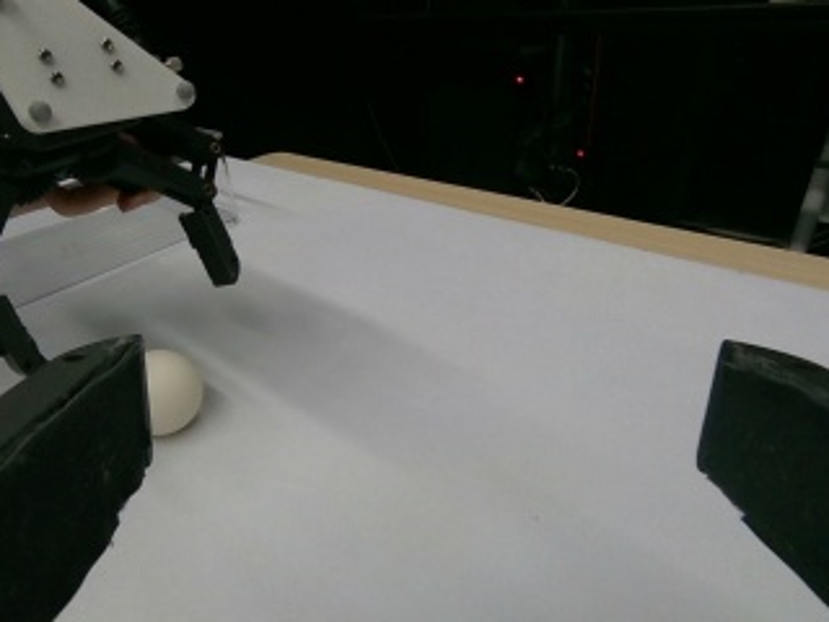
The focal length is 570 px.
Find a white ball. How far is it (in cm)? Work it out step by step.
Location: (174, 384)
Edges: (173, 352), (178, 429)
Span in the image = √((178 − 173)² + (429 − 352)²) = 77 px
Actual span ≈ 3.6 cm
Depth = focal length × actual span ÷ span in the image = 570 × 3.6 ÷ 77 = 26.6 cm
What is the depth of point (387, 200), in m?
0.524
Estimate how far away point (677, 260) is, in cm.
37.3
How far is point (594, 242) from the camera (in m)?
0.407
